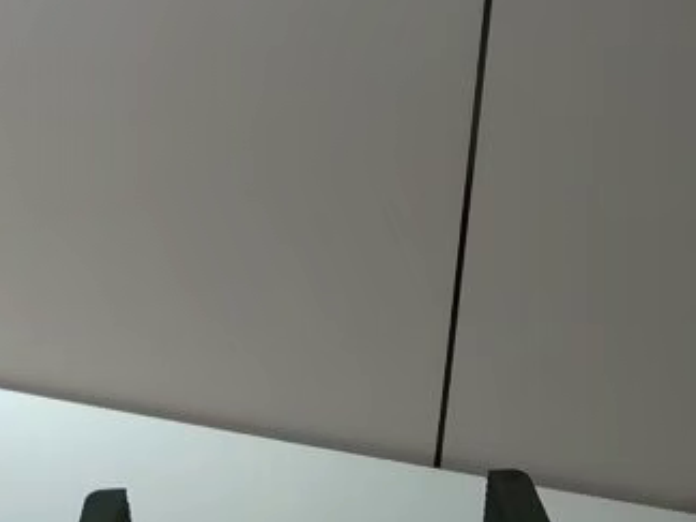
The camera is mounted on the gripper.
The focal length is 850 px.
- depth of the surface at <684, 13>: 17.7 in
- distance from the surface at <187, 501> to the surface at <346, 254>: 7.3 in
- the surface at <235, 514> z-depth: 20.3 in
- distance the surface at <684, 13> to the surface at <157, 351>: 15.6 in
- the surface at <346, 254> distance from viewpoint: 21.4 in
